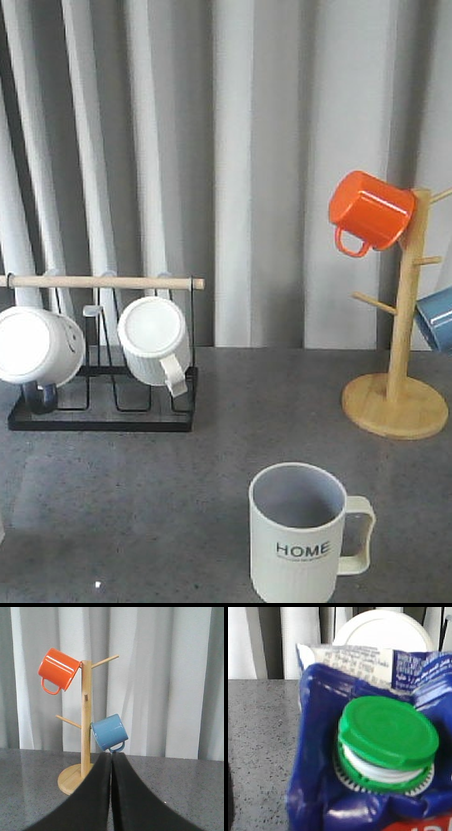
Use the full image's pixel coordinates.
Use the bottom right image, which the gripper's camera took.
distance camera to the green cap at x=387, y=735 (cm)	11.1
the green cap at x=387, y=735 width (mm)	29
